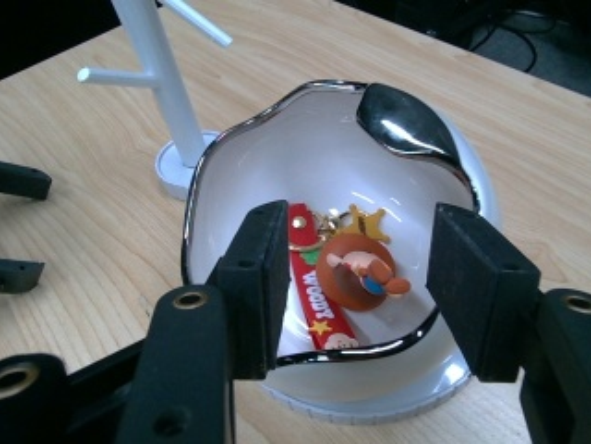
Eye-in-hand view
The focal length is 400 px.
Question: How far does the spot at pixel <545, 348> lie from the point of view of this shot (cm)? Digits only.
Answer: 6.4

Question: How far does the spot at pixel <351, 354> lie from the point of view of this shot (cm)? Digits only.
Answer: 12.1

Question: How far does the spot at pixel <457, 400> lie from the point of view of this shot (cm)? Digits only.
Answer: 18.9

